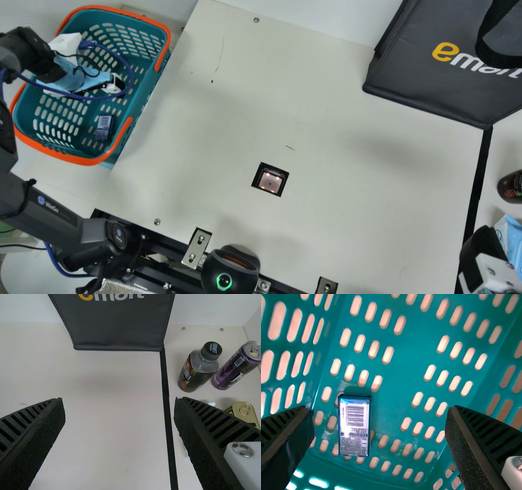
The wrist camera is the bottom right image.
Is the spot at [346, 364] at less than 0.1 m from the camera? no
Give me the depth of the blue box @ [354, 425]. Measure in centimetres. 21.9 cm
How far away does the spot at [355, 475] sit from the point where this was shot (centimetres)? 26.1 cm
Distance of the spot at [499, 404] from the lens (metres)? 0.196 m
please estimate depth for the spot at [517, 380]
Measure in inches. 7.3 in
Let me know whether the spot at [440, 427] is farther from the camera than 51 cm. no
